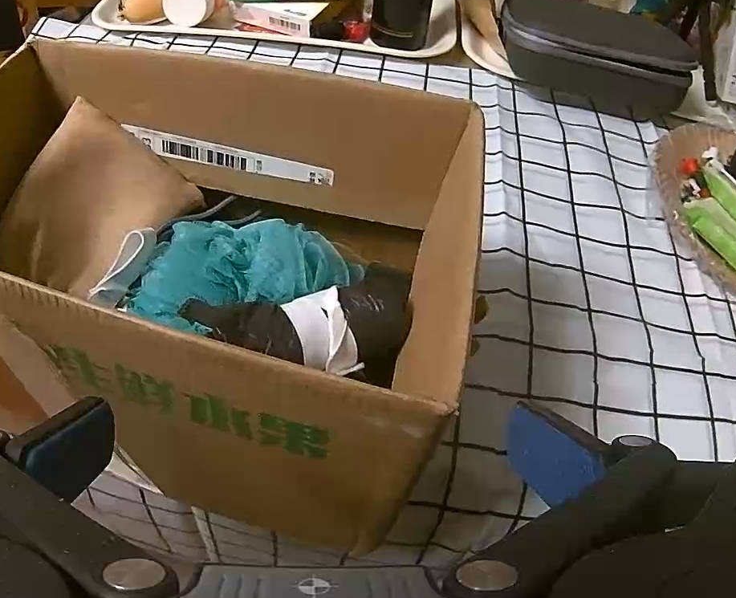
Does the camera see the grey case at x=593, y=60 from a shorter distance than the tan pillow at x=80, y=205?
no
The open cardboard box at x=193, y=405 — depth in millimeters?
202 mm
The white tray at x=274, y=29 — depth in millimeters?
618 mm
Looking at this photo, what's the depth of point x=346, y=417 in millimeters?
184 mm
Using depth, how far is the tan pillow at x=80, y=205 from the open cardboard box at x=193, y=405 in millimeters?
168 mm
